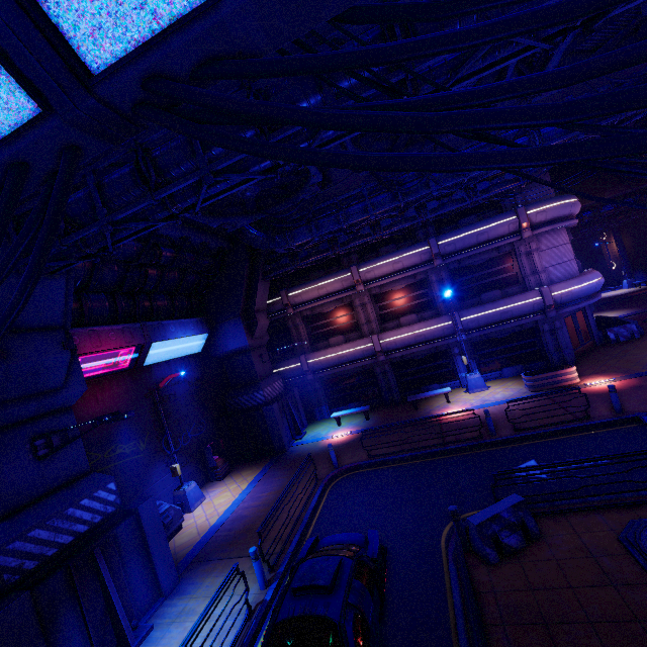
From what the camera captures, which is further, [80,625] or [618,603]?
[80,625]

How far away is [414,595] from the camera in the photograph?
731 centimetres

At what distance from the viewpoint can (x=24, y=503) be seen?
305 inches

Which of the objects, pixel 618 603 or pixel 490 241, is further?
pixel 490 241

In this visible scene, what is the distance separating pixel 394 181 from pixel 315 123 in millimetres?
12508

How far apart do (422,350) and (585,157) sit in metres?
19.9

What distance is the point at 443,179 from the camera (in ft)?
41.2

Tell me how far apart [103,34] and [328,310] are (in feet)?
66.8

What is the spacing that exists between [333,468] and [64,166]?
1436cm

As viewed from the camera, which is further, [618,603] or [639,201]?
[639,201]

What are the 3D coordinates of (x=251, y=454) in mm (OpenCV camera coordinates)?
(-4169, 7550, 18656)

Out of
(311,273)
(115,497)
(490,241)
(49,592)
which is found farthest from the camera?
(311,273)

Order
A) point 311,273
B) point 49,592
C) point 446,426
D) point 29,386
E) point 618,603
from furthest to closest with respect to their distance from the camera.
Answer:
point 311,273 > point 446,426 > point 29,386 > point 49,592 > point 618,603

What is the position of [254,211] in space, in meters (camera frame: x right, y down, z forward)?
(-2.90, -4.68, 13.54)

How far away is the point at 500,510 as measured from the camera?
761 centimetres

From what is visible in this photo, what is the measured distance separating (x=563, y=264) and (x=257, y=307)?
18227 mm

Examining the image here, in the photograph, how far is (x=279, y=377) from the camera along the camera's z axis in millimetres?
21688

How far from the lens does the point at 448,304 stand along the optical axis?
20000mm

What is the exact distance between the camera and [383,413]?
19.8 meters

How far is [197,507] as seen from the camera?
578 inches

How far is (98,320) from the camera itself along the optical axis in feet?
44.3

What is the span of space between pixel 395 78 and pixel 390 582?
1045 centimetres

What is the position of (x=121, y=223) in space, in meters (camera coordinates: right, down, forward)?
(-4.17, -2.06, 6.70)
